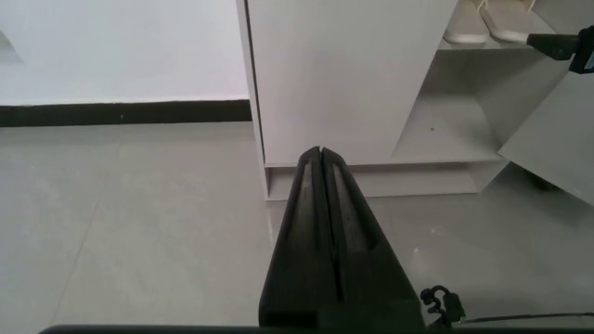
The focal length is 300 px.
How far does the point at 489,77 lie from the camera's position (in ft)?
2.17

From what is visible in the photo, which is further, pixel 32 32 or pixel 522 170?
pixel 522 170

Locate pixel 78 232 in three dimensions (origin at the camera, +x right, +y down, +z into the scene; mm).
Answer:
(-492, 137, 676)

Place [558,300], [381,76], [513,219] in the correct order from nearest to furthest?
[381,76] < [558,300] < [513,219]

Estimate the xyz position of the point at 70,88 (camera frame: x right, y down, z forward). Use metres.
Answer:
(-0.576, -0.215, 0.761)

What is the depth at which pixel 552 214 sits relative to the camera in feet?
2.40

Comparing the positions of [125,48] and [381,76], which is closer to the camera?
[381,76]

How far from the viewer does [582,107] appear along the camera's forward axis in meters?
0.48

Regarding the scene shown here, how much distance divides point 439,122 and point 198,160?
1.958 feet

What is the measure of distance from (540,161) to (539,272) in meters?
0.26

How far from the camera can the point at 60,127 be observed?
836mm

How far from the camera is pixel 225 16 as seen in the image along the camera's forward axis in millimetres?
644

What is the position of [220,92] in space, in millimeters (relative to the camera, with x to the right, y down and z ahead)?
(-198, -211, 794)

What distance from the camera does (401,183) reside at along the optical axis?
2.467ft

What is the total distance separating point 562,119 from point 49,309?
3.306 ft

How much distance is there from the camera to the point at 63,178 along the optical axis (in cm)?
75.3

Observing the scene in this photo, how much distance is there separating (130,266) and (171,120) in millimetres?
405

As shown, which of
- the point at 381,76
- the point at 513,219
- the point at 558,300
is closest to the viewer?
the point at 381,76

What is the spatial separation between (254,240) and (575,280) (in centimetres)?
70.4

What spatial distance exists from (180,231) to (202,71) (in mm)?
391

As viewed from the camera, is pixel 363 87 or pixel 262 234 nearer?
pixel 363 87

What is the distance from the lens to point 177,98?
802 millimetres

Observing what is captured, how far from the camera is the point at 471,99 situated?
0.71 metres
